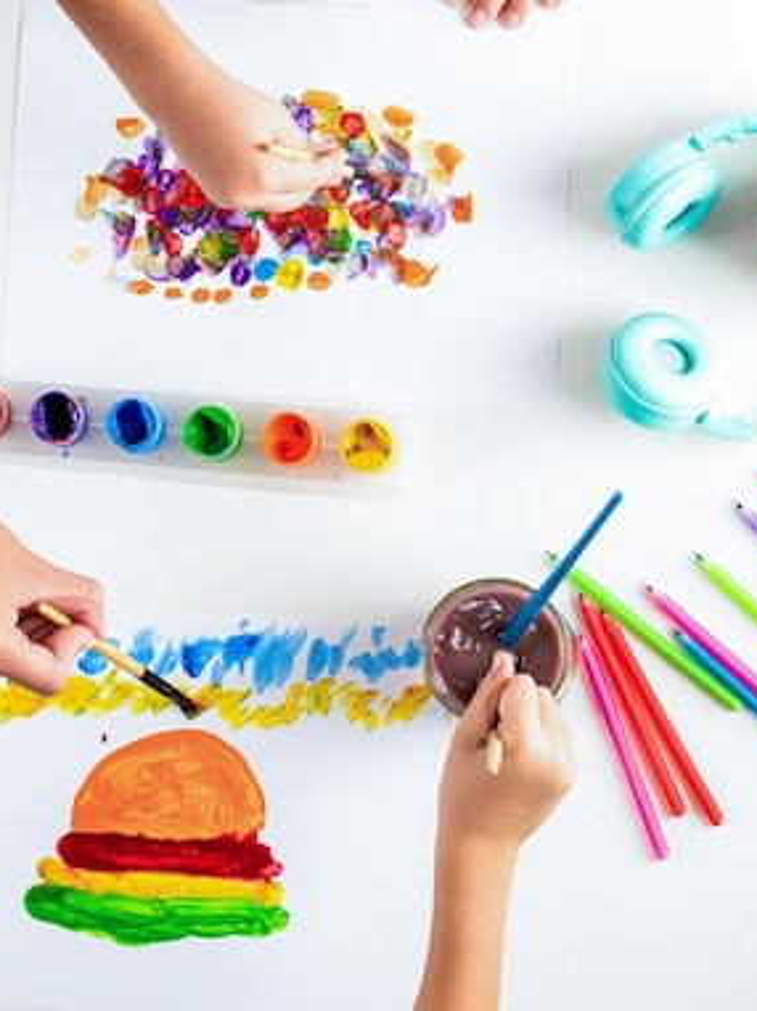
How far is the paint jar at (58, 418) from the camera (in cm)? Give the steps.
Opposite edges: (28, 418), (87, 418)
Real size across the view ≈ 4.5 cm
Apparent size = 87 − 28 = 59 px
Focal length ≈ 1410 px
Depth = focal length × real size ÷ apparent size = 1410 × 4.5 ÷ 59 = 107.5 cm
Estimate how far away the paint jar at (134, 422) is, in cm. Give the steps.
Opposite edges: (104, 425), (165, 425)
Real size across the view ≈ 4.6 cm
Apparent size = 165 − 104 = 61 px
Depth = focal length × real size ÷ apparent size = 1410 × 4.6 ÷ 61 = 106.3 cm
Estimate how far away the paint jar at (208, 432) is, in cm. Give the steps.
Opposite edges: (182, 432), (243, 432)
Real size across the view ≈ 4.6 cm
Apparent size = 243 − 182 = 61 px
Depth = focal length × real size ÷ apparent size = 1410 × 4.6 ÷ 61 = 106.3 cm
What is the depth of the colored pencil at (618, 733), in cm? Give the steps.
Opposite edges: (579, 633), (666, 859)
Real size across the view ≈ 17.9 cm
Apparent size = √((666 − 579)² + (859 − 633)²) = 242 px
Depth = focal length × real size ÷ apparent size = 1410 × 17.9 ÷ 242 = 104.3 cm
